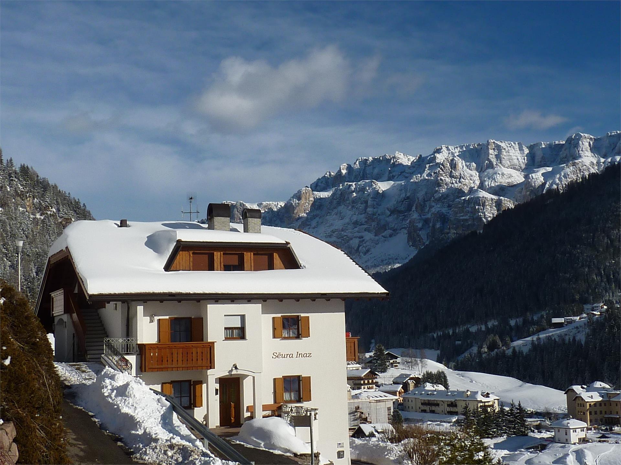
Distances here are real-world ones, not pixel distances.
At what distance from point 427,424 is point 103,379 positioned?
213ft

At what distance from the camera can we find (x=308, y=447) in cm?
2159

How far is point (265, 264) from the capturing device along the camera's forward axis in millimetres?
28078

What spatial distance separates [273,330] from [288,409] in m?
3.18

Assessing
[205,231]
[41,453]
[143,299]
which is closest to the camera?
[41,453]

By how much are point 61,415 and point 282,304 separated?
1178cm

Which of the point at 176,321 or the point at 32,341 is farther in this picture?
the point at 176,321

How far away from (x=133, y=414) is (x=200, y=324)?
8827 mm

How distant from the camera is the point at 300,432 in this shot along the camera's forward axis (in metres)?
22.2

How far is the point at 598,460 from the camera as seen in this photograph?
261ft

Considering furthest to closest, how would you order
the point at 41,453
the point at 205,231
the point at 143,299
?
1. the point at 205,231
2. the point at 143,299
3. the point at 41,453

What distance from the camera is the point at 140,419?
1545cm

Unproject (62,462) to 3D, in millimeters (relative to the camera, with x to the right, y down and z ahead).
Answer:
(-4509, 4192, 11570)

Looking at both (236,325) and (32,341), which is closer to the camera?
(32,341)

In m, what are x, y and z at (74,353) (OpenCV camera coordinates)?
(-10.18, 5.24, 27.48)

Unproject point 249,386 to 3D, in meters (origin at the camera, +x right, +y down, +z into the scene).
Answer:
(-2.37, 5.98, 24.73)

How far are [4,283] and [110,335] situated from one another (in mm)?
13671

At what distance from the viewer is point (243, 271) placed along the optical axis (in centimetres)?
2656

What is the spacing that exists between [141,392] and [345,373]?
12126 mm

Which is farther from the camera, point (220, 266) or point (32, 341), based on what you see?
point (220, 266)

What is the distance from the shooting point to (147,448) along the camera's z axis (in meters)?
14.4

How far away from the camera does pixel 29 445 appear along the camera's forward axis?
1105 cm

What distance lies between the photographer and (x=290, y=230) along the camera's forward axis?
109 ft
